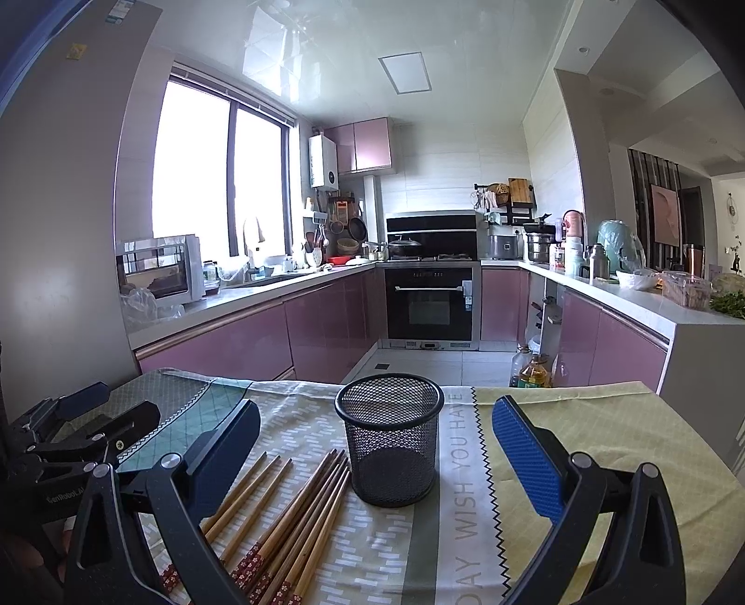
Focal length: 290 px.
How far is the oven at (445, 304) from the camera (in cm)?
251.6
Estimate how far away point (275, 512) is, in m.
0.207
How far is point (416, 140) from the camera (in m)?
2.519
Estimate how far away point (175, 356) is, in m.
0.659
